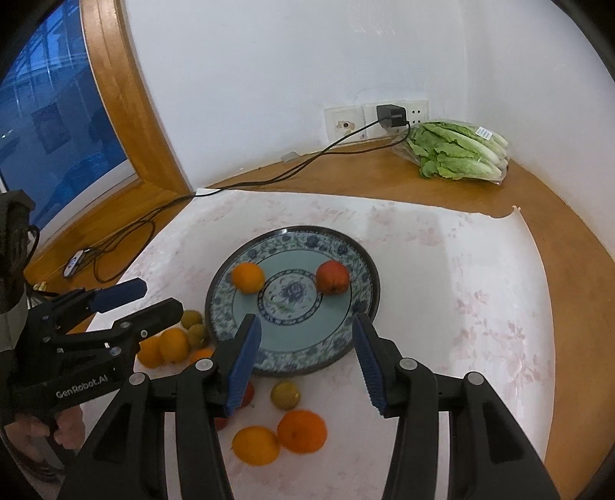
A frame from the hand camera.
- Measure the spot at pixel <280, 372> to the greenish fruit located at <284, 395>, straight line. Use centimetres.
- Roughly 2.1 cm.
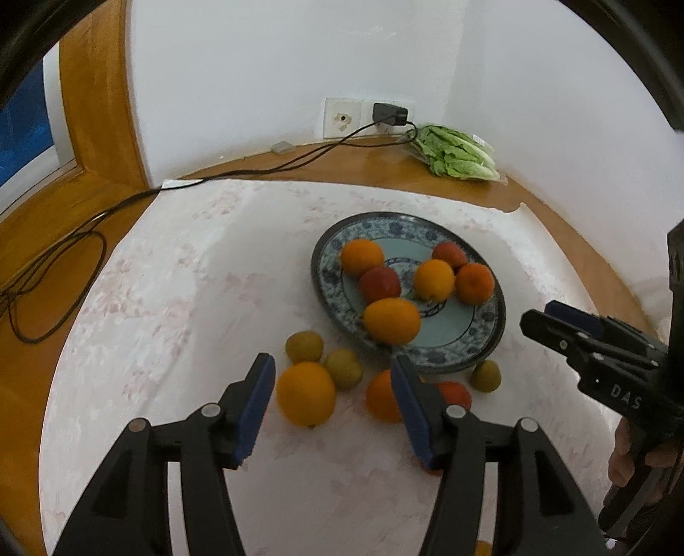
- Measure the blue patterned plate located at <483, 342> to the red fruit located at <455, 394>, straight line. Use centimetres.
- Roughly 6.6 cm.
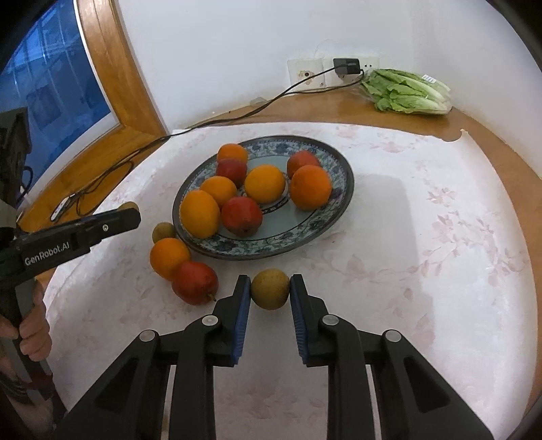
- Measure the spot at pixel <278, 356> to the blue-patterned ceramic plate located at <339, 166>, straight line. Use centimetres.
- Roughly 17.1 cm.
